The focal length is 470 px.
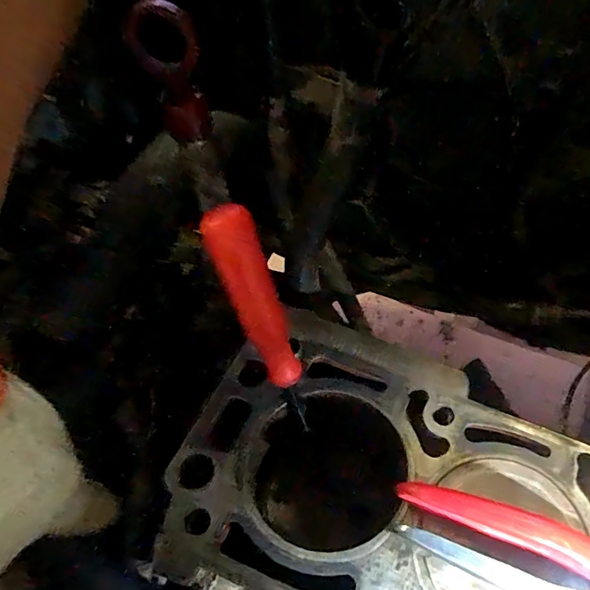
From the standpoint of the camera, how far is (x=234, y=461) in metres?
0.241

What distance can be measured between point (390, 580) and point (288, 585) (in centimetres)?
4.7

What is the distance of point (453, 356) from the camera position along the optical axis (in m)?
0.949

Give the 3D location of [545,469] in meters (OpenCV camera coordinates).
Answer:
(0.132, 0.091, 0.226)

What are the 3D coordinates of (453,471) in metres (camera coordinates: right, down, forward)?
(0.084, 0.092, 0.229)

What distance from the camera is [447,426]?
24.3 centimetres

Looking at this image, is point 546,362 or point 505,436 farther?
point 546,362

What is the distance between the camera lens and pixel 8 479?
0.168 meters

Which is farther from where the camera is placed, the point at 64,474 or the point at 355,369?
the point at 355,369

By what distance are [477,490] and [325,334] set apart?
0.396 feet

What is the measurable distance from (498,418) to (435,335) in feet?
2.506

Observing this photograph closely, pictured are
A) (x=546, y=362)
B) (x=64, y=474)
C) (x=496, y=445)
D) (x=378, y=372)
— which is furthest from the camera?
(x=546, y=362)

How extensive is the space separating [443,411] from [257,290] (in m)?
0.125

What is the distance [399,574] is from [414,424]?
7.5 centimetres

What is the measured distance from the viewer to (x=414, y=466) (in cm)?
23.2

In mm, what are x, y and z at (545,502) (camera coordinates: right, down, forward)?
(126, 104, 216)

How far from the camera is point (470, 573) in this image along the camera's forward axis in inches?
7.89

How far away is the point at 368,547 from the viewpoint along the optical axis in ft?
0.695

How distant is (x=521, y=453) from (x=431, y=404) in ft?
0.173

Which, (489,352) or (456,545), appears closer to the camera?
(456,545)

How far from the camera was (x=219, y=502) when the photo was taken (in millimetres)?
230

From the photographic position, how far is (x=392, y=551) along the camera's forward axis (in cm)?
20.9

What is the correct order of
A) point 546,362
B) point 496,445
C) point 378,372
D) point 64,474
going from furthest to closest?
point 546,362, point 378,372, point 496,445, point 64,474
